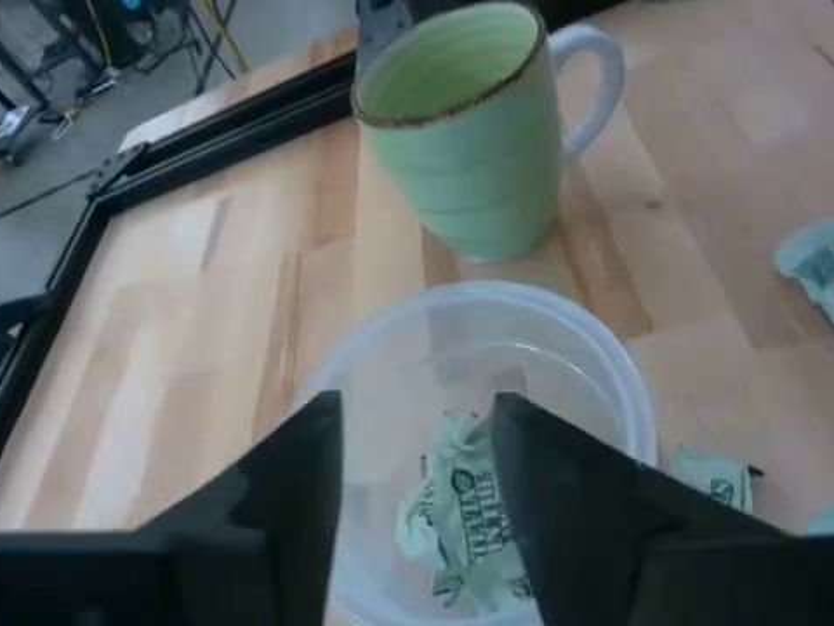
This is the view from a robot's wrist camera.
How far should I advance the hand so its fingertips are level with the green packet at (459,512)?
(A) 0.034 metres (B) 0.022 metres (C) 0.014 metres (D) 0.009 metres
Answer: A
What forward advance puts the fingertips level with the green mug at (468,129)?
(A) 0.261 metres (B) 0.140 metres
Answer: B
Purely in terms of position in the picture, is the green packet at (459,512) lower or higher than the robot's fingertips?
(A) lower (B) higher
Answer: A
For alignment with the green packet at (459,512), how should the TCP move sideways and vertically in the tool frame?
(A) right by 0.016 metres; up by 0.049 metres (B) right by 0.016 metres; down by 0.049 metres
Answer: B
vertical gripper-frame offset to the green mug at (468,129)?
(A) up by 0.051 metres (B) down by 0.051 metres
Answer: A
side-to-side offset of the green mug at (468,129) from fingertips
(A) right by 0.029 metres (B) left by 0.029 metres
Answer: A
